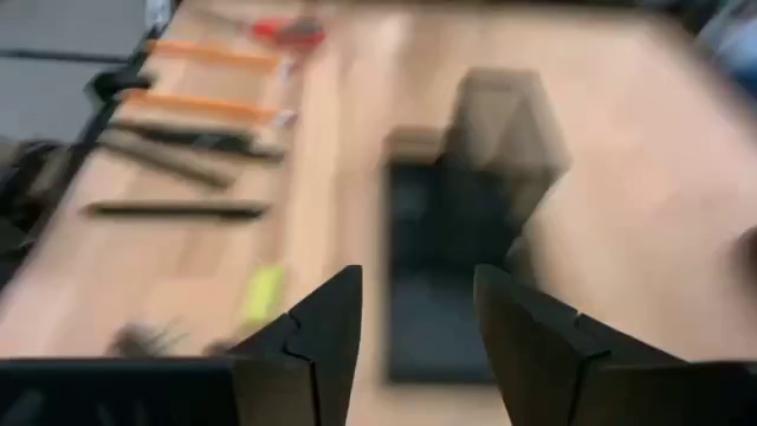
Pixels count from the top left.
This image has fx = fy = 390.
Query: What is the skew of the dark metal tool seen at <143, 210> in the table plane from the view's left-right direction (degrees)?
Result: about 4°
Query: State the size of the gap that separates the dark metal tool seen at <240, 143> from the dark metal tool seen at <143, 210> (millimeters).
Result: about 54mm
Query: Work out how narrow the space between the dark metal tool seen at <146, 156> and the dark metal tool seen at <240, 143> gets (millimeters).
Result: about 12mm
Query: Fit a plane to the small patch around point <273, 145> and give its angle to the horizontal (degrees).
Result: about 0°
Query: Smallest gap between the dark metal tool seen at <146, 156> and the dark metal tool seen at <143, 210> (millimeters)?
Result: about 17mm
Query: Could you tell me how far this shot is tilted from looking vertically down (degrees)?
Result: about 36°
